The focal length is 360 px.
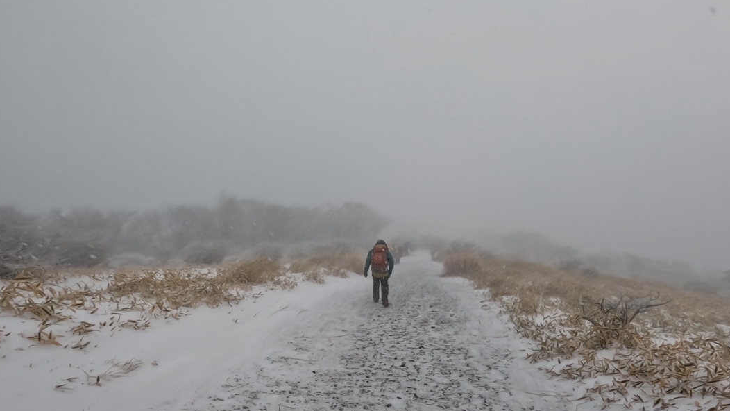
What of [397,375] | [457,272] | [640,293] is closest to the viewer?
[397,375]

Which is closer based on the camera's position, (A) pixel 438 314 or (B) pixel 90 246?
(A) pixel 438 314

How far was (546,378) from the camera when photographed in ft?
16.0

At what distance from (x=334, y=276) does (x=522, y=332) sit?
34.0 feet

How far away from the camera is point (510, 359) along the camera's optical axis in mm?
5781

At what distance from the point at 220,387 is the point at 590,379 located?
183 inches

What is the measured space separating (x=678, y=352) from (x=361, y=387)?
157 inches

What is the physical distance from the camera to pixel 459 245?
34.2 meters

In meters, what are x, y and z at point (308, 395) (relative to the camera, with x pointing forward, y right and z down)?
(4.57, -0.68, 2.34)

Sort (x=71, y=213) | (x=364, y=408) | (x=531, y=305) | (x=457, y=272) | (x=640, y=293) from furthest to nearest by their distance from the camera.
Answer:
(x=71, y=213)
(x=457, y=272)
(x=640, y=293)
(x=531, y=305)
(x=364, y=408)

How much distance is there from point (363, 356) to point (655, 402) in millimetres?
3850

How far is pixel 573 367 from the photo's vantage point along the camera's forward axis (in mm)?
4842

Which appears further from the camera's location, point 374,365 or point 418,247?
point 418,247

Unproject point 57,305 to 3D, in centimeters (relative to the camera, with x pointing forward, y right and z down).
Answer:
(514, -410, 135)

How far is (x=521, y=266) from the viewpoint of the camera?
17486 millimetres

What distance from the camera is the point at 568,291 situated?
1045 centimetres

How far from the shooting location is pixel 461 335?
7288 millimetres

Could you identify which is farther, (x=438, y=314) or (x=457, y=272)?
(x=457, y=272)

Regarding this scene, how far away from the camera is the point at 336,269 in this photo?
56.0ft

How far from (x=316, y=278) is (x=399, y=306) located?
4.44 metres

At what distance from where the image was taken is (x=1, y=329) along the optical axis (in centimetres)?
419

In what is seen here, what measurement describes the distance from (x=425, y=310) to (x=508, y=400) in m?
5.47

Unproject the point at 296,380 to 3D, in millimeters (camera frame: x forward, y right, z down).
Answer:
(5066, -912, 2385)
